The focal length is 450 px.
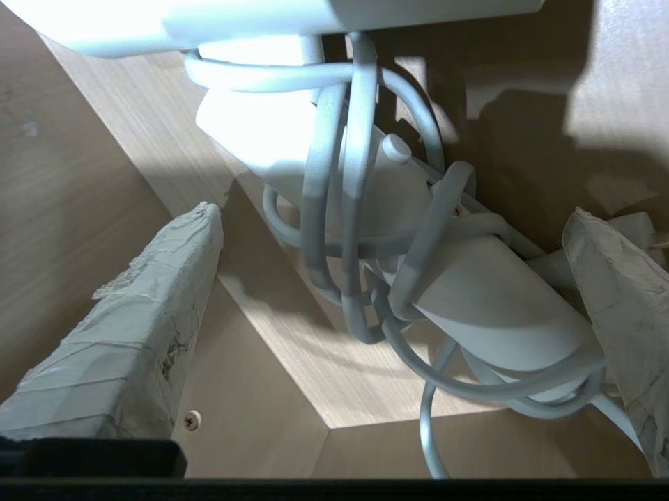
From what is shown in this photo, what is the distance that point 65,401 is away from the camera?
0.220ft

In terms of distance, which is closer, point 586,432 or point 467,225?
point 467,225

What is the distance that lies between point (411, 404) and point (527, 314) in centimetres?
10.7

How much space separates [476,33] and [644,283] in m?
0.082

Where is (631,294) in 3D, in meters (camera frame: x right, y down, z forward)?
(0.059, 0.009, 0.086)

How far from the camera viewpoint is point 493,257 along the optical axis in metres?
0.127

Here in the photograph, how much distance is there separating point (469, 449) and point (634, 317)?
13.3 centimetres

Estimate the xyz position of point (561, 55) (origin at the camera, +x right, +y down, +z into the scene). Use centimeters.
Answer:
(6.3, -5.5, 12.2)

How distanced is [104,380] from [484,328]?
9.9 centimetres

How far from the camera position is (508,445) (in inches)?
7.33

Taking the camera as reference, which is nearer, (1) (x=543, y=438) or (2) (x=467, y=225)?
(2) (x=467, y=225)

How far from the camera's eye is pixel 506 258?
129 mm

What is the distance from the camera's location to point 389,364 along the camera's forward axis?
20.6 centimetres

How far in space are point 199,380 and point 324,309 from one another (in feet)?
0.195

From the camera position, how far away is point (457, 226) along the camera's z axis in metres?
0.122

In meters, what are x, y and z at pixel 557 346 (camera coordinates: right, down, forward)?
(0.065, 0.028, 0.128)

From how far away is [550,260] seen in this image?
140 mm

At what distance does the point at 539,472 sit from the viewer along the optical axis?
0.573ft

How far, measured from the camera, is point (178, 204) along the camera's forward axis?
7.78 inches
